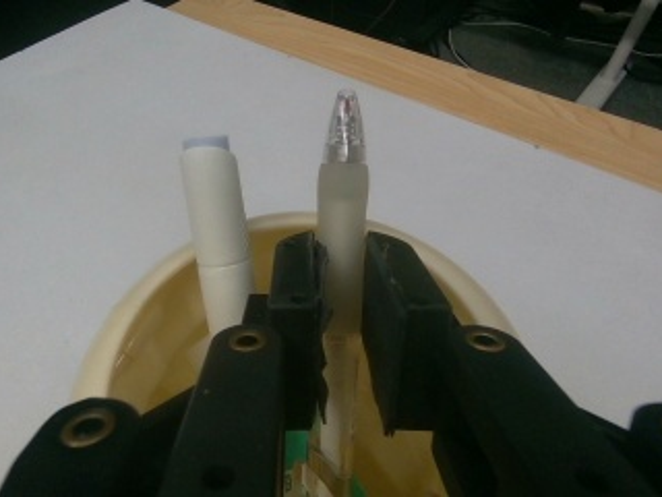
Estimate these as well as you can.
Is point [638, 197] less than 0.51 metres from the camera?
yes
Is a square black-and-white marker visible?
no
